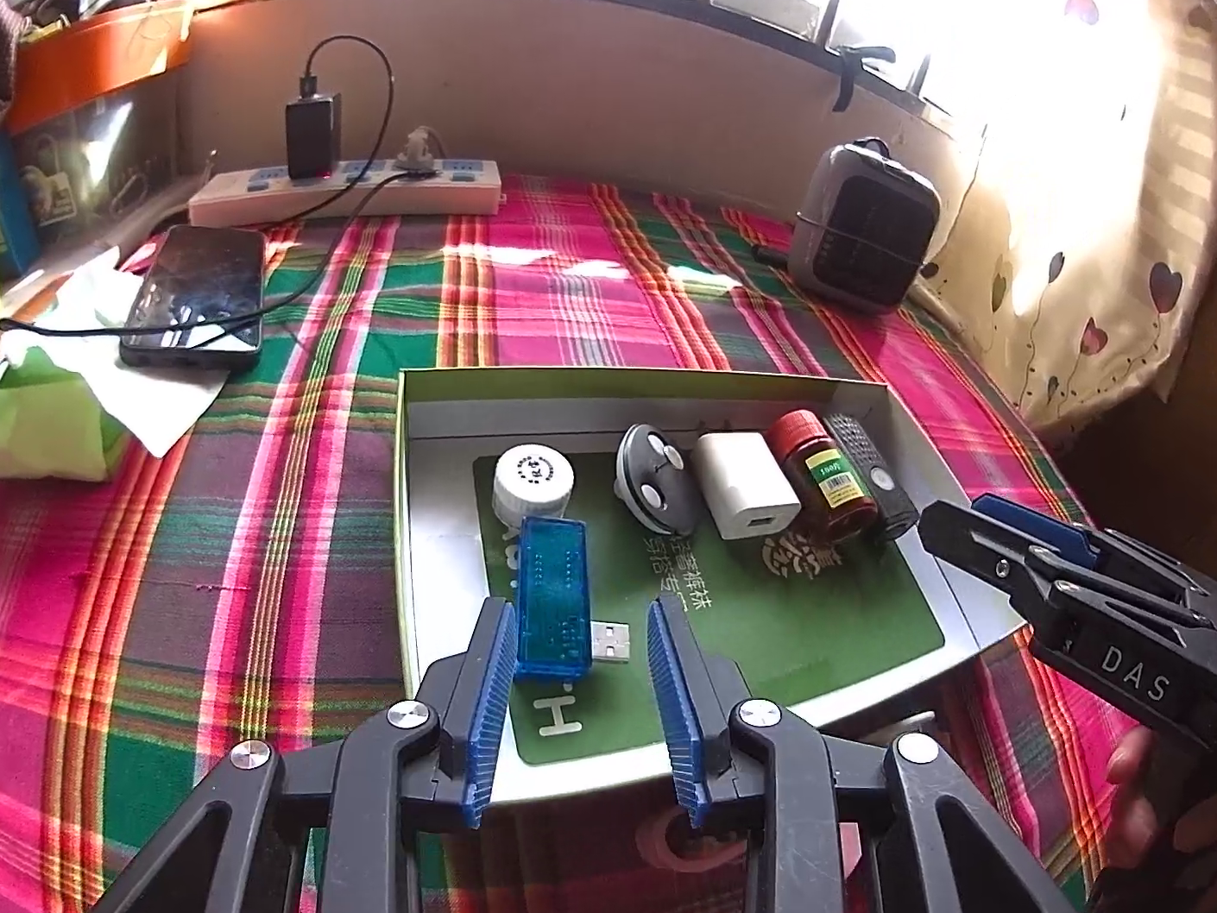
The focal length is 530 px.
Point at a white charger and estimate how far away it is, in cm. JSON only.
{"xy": [748, 494], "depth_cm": 19.1}
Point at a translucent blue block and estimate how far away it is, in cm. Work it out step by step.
Location: (551, 580)
Edge pixels: (516, 598), (589, 598)
Span in pixels = 589 - 516 = 73 px
Real span ~ 2.2 cm
Distance = focal length * real span / span in pixels = 530 * 2.2 / 73 = 16.0 cm
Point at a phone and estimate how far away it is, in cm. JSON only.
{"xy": [206, 272], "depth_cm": 23.3}
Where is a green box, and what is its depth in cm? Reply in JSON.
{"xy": [825, 630], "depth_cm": 18.0}
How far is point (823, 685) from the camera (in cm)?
16.4
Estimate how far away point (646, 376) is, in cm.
20.8
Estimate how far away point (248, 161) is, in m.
0.410
